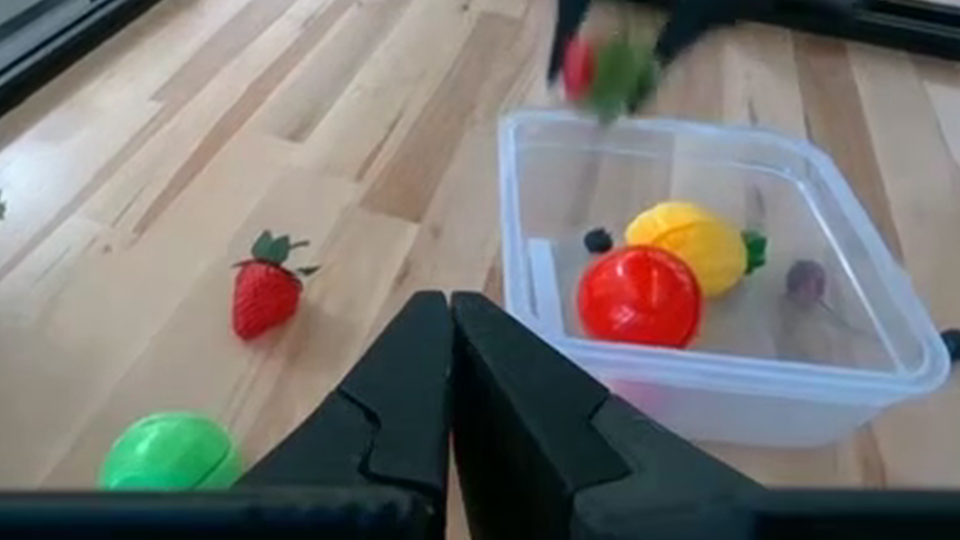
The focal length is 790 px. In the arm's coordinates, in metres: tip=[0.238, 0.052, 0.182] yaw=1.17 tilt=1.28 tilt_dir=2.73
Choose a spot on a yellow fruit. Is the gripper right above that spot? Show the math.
Yellow fruit: pixel (672, 226)
Where the gripper would land: below the image
Error right in the image ~ 0.138 m
Error up in the image ~ 0.228 m
Image right, in the arm's axes = (cos(yaw), sin(yaw)) = (cos(1.17), sin(1.17)) = (0.390, 0.921)
Image up, in the arm's axes = (-sin(yaw), cos(yaw)) = (-0.921, 0.390)
Move = error right * image right + error up * image up = 0.138 * (0.390, 0.921) + 0.228 * (-0.921, 0.390) = (-0.156, 0.216) m
Goal = tip + move = (0.238, 0.052) + (-0.156, 0.216) = (0.082, 0.268) m
Length of the move = sqrt((-0.156)**2 + 0.216**2) = 0.266 m
Lined up (within 0.02 m)? 0.266 >= 0.02, so no
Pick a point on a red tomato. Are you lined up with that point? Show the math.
Red tomato: pixel (641, 299)
Where the gripper would land: below the image
Error right in the image ~ 0.110 m
Error up in the image ~ 0.177 m
Image right, in the arm's axes = (cos(yaw), sin(yaw)) = (cos(1.17), sin(1.17)) = (0.390, 0.921)
Image up, in the arm's axes = (-sin(yaw), cos(yaw)) = (-0.921, 0.390)
Move = error right * image right + error up * image up = 0.110 * (0.390, 0.921) + 0.177 * (-0.921, 0.390) = (-0.120, 0.170) m
Goal = tip + move = (0.238, 0.052) + (-0.120, 0.170) = (0.118, 0.222) m
Length of the move = sqrt((-0.120)**2 + 0.170**2) = 0.208 m
Lined up (within 0.02 m)? 0.208 >= 0.02, so no
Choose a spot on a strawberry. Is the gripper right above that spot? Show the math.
Strawberry: pixel (267, 289)
Where the gripper would land: below the image
Error right in the image ~ -0.058 m
Error up in the image ~ 0.190 m
Image right, in the arm's axes = (cos(yaw), sin(yaw)) = (cos(1.17), sin(1.17)) = (0.390, 0.921)
Image up, in the arm's axes = (-sin(yaw), cos(yaw)) = (-0.921, 0.390)
Move = error right * image right + error up * image up = -0.058 * (0.390, 0.921) + 0.190 * (-0.921, 0.390) = (-0.198, 0.021) m
Goal = tip + move = (0.238, 0.052) + (-0.198, 0.021) = (0.040, 0.073) m
Length of the move = sqrt((-0.198)**2 + 0.021**2) = 0.199 m
Lined up (within 0.02 m)? 0.199 >= 0.02, so no
